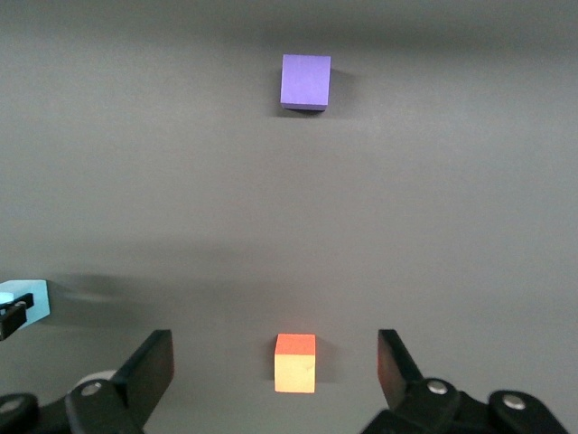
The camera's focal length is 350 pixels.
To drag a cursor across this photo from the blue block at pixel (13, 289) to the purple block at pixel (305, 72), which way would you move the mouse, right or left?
right
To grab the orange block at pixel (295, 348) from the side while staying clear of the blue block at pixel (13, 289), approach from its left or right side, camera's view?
right
